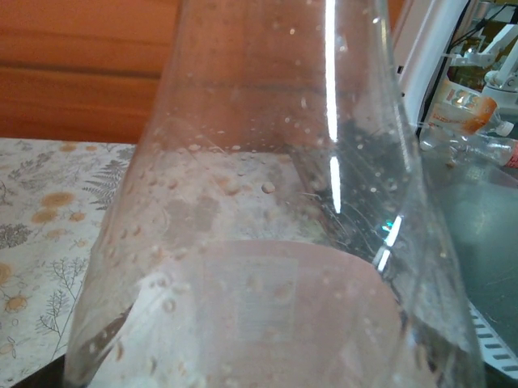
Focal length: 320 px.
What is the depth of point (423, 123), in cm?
77.2
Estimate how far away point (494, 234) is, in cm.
48.6
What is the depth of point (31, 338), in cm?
26.7
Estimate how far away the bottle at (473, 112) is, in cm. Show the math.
Actual span: about 9.5 cm
Opposite edges: (468, 134), (479, 93)
Span in pixels = sqrt((479 - 468)^2 + (134 - 93)^2) = 42 px
Depth = focal length * actual span / span in pixels = 320 * 9.5 / 42 = 72.4 cm
